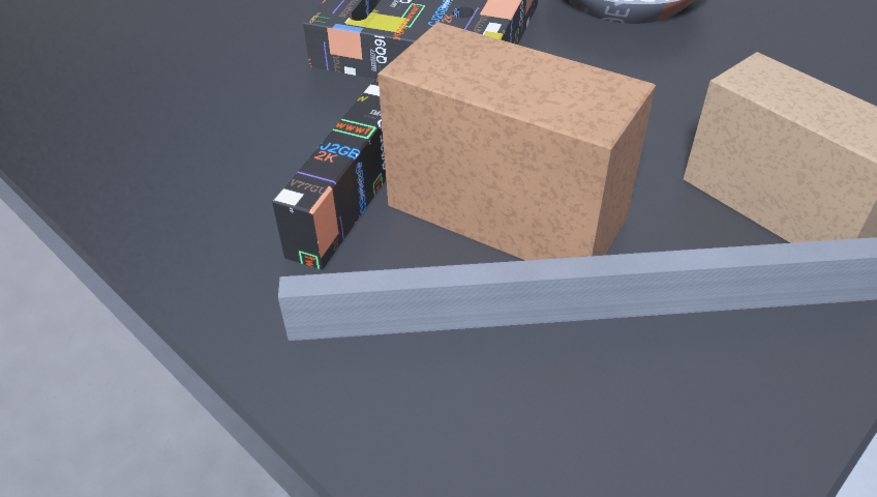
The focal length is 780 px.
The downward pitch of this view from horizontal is 45°.
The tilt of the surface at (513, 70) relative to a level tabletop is 0°.
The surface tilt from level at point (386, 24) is 0°.
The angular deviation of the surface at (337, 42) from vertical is 0°.
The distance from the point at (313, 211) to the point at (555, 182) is 8.0 cm.
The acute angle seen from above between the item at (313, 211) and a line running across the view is 68°.
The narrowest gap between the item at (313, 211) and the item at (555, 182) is 0.7 cm.
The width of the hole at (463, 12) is 1.0 cm.
